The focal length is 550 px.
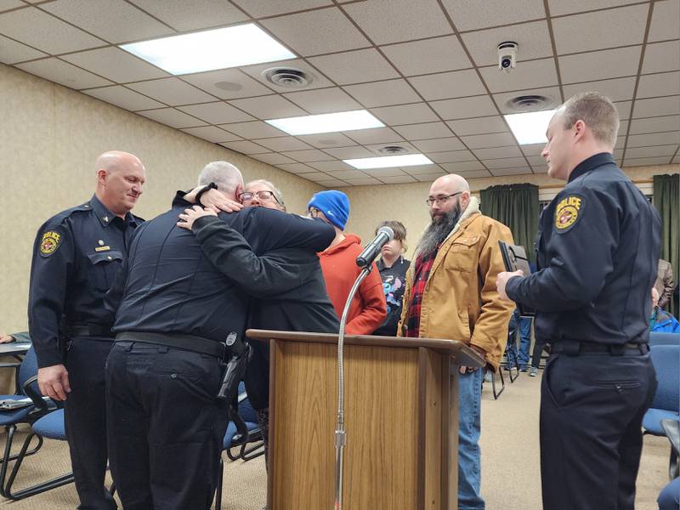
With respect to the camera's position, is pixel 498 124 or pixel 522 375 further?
pixel 522 375

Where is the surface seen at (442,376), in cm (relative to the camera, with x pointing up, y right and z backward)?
(-32, 27, -142)

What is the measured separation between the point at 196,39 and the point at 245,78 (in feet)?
2.29

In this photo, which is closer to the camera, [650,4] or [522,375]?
[650,4]

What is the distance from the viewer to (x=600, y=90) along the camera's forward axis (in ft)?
15.1

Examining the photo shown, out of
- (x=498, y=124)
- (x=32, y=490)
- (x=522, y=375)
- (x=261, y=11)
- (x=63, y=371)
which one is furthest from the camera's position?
(x=522, y=375)

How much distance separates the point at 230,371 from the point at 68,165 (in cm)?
398

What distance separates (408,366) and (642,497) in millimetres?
2252

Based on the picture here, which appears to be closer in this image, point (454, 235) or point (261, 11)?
point (454, 235)

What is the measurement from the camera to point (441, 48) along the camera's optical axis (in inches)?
150

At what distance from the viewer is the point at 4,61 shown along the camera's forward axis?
419 centimetres

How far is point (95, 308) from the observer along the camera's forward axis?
210cm

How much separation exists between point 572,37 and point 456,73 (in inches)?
35.7

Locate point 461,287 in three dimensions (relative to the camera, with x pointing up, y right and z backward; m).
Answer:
(-0.13, 0.48, -2.17)

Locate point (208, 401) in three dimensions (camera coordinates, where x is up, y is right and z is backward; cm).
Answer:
(-42, -37, -155)

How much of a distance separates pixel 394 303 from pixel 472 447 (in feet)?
4.65

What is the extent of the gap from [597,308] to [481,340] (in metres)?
0.75

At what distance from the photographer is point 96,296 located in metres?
2.11

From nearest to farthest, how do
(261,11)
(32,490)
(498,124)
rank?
1. (32,490)
2. (261,11)
3. (498,124)

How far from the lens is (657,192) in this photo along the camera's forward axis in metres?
7.46

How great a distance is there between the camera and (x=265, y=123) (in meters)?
5.68

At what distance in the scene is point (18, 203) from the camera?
4.40 meters

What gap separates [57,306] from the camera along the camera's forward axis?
2025 millimetres
